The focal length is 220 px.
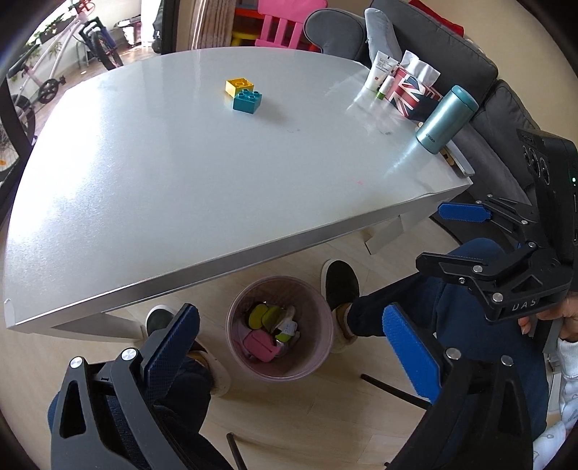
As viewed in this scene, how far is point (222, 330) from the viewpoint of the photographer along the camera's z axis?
55.5 centimetres

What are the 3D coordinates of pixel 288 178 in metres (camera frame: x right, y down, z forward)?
(-0.004, -0.073, 0.234)

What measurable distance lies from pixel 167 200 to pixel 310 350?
425mm

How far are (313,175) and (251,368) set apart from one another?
0.33 meters

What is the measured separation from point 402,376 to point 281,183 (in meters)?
0.78

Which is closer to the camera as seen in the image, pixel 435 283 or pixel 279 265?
pixel 435 283

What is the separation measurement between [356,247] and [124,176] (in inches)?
28.72

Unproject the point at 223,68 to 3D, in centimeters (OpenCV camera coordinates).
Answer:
(-13.4, -34.6, 31.6)

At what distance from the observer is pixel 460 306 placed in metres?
0.23

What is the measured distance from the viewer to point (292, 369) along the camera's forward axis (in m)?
0.42

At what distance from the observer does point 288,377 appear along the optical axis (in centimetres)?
36.0

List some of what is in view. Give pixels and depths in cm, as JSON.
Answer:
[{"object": "yellow brick", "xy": [238, 87], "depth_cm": 25.4}, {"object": "pink bin", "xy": [280, 331], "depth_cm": 54.4}, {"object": "teal brick", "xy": [247, 102], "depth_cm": 25.0}, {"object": "worktop", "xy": [180, 181], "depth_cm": 19.8}]

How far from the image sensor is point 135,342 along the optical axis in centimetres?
46.3

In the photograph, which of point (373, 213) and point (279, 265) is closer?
point (373, 213)

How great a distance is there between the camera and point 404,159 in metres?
0.32

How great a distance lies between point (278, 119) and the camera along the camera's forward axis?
275 millimetres

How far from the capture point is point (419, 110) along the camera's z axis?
39.5cm

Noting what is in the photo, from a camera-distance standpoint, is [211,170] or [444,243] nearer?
[211,170]
